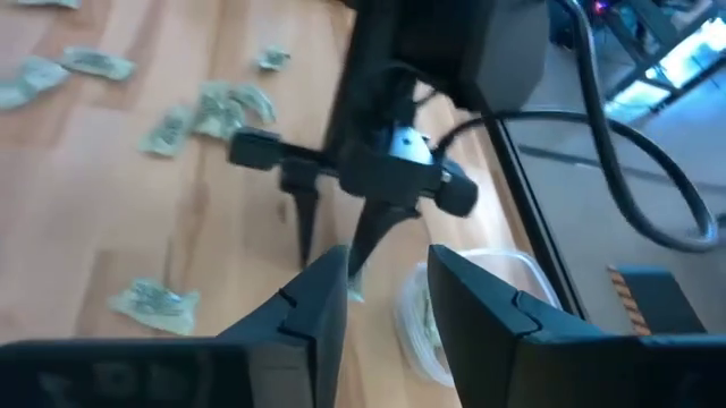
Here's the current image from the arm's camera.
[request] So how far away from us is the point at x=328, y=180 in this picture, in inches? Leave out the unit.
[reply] 14.0
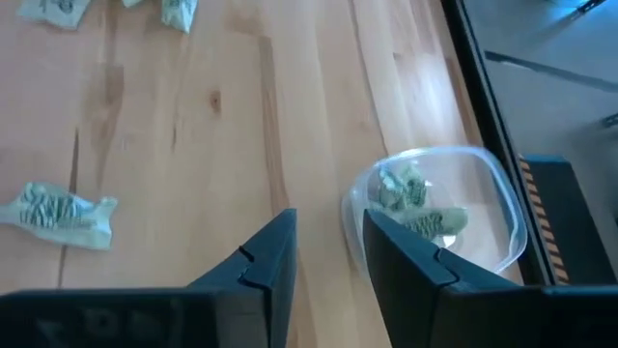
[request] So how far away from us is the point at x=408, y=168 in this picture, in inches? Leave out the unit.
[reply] 9.1
